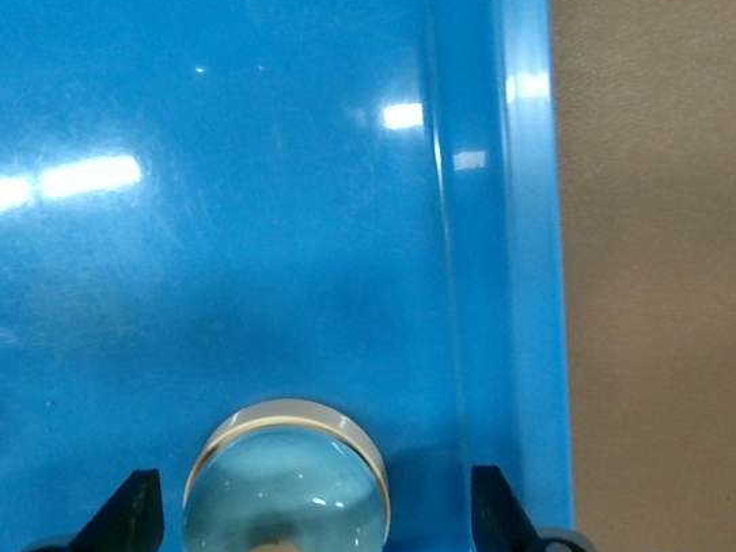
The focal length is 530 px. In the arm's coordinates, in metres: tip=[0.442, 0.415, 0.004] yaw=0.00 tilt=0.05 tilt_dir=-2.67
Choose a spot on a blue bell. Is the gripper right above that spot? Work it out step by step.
Blue bell: pixel (285, 507)
Spot straight below the gripper: (316, 476)
Gap right in the picture: about -0.006 m
Gap up in the picture: about 0.004 m
Picture right, in the arm's axes = (cos(yaw), sin(yaw)) = (cos(0.00), sin(0.00)) = (1.000, 0.000)
Picture up, in the arm's axes = (-sin(yaw), cos(yaw)) = (0.000, 1.000)
Move = gap right * picture right + gap up * picture up = -0.006 * (1.000, 0.000) + 0.004 * (0.000, 1.000) = (-0.006, 0.004) m
New position = tip + move = (0.442, 0.415) + (-0.006, 0.004) = (0.436, 0.419) m
Length of the move = sqrt((-0.006)^2 + 0.004^2) = 0.007 m
Lined up (within 0.02 m)? 0.007 < 0.02, so yes
